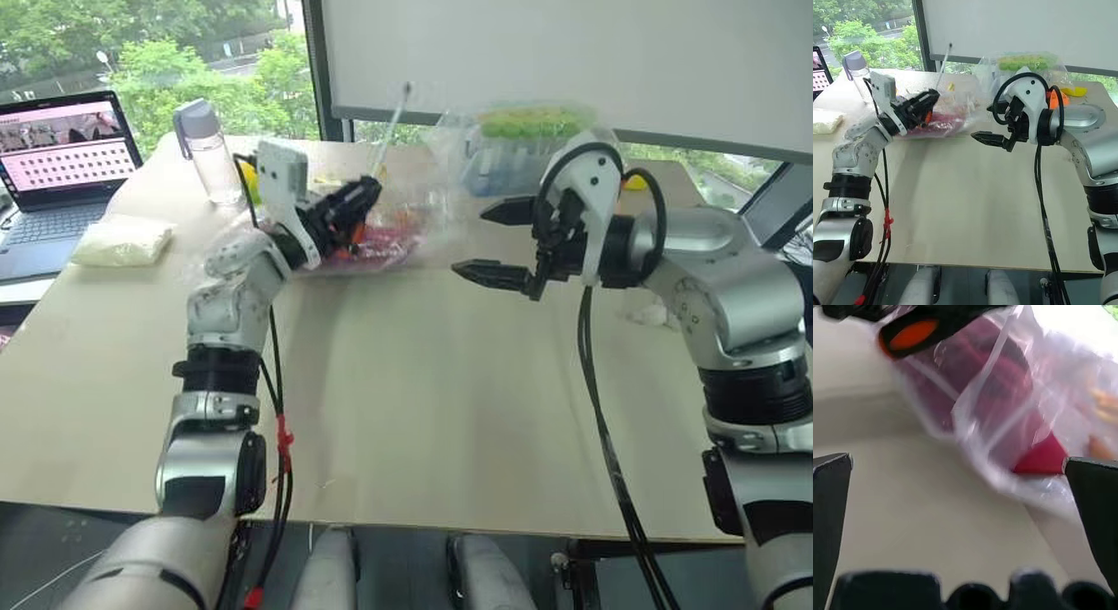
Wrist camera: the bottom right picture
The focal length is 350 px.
Seen from the camera, the point at column 916, row 319 lies further off than the point at column 826, row 533 by about 126 mm.
Along the camera's viewing axis, the point at column 1047, row 551 is 262 mm out.
Between the point at column 1076, row 499 and the point at column 973, row 316, the one that comes first in depth is the point at column 1076, row 499.
The point at column 1092, row 538 has a depth from the camera of 94 mm.
In this image, the depth of the point at column 824, row 597 is roughly 73 mm.
